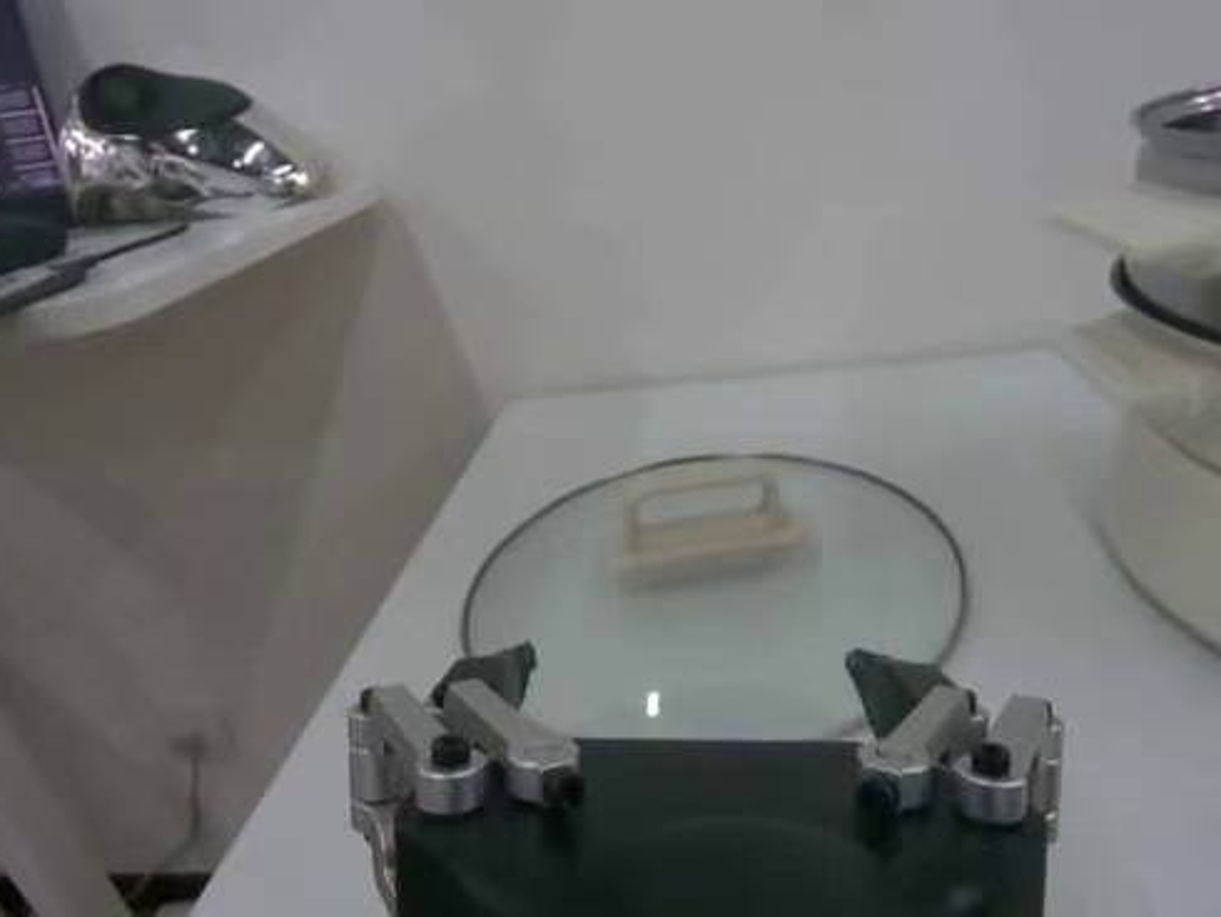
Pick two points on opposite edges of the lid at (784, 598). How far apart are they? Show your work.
True size ≈ 27.7 cm
Opposite edges: (469, 598), (965, 598)
Size in pixels = 965 − 469 = 496 px
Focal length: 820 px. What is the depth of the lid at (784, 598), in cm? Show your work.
Distance = focal length × true size ÷ size in pixels = 820 × 27.7 ÷ 496 = 45.8 cm
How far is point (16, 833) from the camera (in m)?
0.895
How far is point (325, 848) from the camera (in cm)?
34.0
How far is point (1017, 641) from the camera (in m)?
0.394
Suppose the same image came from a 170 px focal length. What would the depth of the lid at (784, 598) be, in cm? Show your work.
Distance = focal length × true size ÷ size in pixels = 170 × 27.7 ÷ 496 = 9.5 cm
